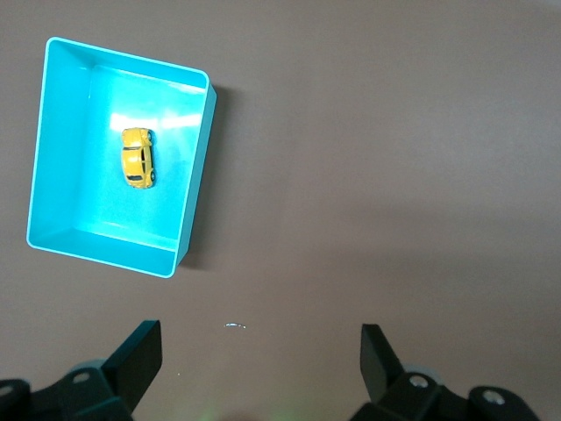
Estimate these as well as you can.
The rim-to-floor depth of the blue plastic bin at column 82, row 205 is 10.3 cm.
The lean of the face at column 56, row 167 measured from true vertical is 2°.
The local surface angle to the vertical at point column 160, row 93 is 90°.
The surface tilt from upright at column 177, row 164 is 90°.
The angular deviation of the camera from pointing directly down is 9°.
